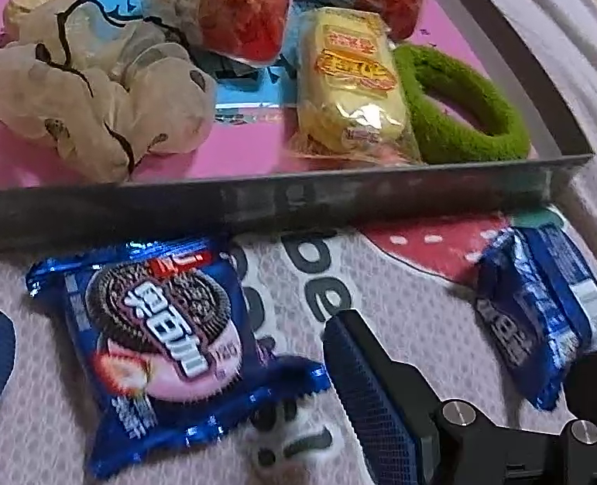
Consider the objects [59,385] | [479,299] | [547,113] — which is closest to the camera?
[59,385]

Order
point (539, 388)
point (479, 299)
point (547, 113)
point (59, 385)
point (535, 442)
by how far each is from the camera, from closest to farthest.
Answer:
point (535, 442), point (59, 385), point (539, 388), point (479, 299), point (547, 113)

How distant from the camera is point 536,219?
21.9 cm

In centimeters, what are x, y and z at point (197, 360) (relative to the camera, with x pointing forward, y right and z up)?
(12.3, -2.6, -3.2)

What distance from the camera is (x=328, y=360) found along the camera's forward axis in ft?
0.405

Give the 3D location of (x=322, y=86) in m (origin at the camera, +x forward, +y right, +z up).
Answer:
(0.182, 0.011, 0.060)

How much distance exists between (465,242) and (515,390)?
0.067m

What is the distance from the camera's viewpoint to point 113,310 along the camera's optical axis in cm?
12.8

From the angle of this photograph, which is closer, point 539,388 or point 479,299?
point 539,388

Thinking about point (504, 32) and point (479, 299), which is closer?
point (479, 299)

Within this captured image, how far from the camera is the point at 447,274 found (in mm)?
186

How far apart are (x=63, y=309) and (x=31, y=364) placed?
0.076 ft

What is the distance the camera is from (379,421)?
0.093 m

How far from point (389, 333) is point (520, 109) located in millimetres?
163

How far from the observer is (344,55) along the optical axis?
192mm

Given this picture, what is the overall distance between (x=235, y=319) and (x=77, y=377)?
53mm

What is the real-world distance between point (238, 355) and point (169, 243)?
51mm

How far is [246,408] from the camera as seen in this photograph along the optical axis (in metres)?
0.128

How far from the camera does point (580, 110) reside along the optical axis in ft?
0.884

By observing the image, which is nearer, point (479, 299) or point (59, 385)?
point (59, 385)

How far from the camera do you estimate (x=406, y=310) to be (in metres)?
0.172

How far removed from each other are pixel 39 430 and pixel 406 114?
177mm

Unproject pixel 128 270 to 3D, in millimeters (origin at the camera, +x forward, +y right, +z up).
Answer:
(137, -50, -9)
